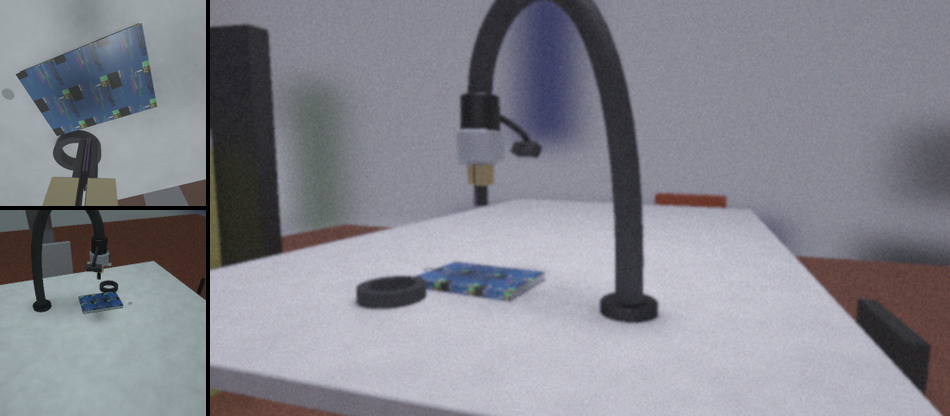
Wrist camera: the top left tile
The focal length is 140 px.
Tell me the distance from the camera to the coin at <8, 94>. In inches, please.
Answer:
About 9.8 inches.
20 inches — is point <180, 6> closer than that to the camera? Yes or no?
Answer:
Yes.
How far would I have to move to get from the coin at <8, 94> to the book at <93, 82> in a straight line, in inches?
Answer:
About 6.4 inches.
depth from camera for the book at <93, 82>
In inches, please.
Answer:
About 9.0 inches.
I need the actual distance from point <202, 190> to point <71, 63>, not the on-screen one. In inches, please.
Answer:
About 96.7 inches.
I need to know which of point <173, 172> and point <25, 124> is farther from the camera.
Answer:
Point <173, 172>.
